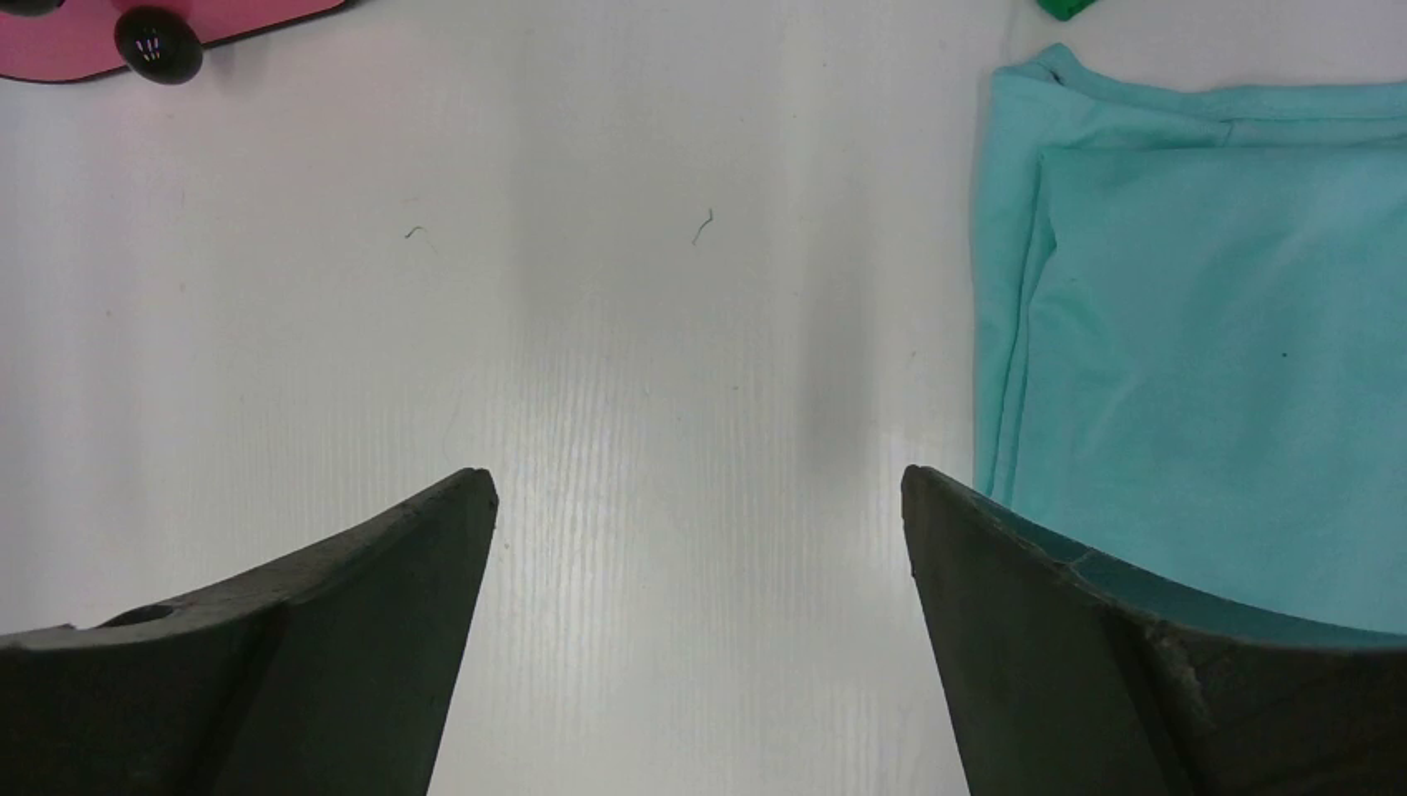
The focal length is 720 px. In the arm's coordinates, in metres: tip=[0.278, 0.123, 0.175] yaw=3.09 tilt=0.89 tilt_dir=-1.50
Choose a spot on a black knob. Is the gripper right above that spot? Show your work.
Black knob: pixel (158, 45)
Where the gripper would land: (749, 436)
Gap right in the image ≈ -0.246 m
Gap up in the image ≈ 0.165 m
Image right, in the arm's axes = (cos(yaw), sin(yaw)) = (cos(3.09), sin(3.09)) = (-0.999, 0.052)
Image up, in the arm's axes = (-sin(yaw), cos(yaw)) = (-0.052, -0.999)
Move = gap right * image right + gap up * image up = -0.246 * (-0.999, 0.052) + 0.165 * (-0.052, -0.999) = (0.237, -0.178) m
Goal = tip + move = (0.278, 0.123) + (0.237, -0.178) = (0.515, -0.055) m
Distance to move = sqrt(0.237^2 + (-0.178)^2) = 0.296 m
Lined up (within 0.02 m)? 0.296 >= 0.02, so no
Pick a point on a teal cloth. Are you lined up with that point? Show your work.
Teal cloth: pixel (1188, 236)
Where the gripper would land: (749, 436)
Gap right in the image ≈ 0.167 m
Gap up in the image ≈ 0.079 m
Image right, in the arm's axes = (cos(yaw), sin(yaw)) = (cos(3.09), sin(3.09)) = (-0.999, 0.052)
Image up, in the arm's axes = (-sin(yaw), cos(yaw)) = (-0.052, -0.999)
Move = gap right * image right + gap up * image up = 0.167 * (-0.999, 0.052) + 0.079 * (-0.052, -0.999) = (-0.171, -0.070) m
Goal = tip + move = (0.278, 0.123) + (-0.171, -0.070) = (0.107, 0.053) m
Distance to move = sqrt((-0.171)^2 + (-0.070)^2) = 0.185 m
Lined up (within 0.02 m)? 0.185 >= 0.02, so no
